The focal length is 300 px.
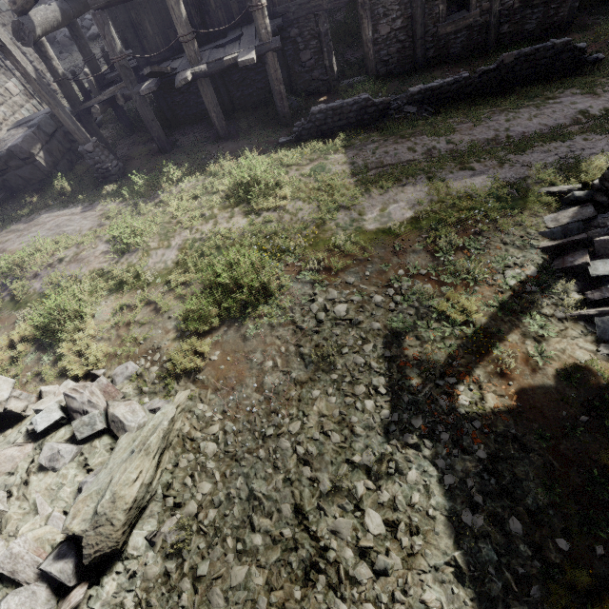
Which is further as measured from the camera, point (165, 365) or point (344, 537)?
point (165, 365)

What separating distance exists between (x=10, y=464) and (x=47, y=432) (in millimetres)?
555

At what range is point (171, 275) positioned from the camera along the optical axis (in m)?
7.11

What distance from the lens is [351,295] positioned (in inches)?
233

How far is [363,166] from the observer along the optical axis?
27.0ft

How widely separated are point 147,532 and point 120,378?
8.61ft

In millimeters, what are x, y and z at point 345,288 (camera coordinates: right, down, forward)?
(821, -312, 6043)

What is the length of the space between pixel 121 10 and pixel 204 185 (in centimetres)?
687

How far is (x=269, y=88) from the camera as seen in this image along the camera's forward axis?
1099 centimetres

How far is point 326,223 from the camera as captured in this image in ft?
23.6

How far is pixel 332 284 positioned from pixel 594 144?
6.76m

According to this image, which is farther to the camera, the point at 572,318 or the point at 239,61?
the point at 239,61

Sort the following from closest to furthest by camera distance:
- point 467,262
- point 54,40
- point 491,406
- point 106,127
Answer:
point 491,406
point 467,262
point 106,127
point 54,40

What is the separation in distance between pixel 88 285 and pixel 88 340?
191 cm

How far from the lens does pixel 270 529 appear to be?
3.99m

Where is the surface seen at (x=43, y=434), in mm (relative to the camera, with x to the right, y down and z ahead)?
(-4225, 2101, 4926)

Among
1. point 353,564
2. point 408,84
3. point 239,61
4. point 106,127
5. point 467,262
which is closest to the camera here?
point 353,564

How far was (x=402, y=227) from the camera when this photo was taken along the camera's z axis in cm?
660

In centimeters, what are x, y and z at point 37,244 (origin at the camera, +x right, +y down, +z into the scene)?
(-767, -174, 875)

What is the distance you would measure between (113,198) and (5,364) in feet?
19.2

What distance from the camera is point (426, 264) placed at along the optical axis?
6.00 meters

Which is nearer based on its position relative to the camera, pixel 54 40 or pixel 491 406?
pixel 491 406

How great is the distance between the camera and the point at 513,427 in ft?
13.5
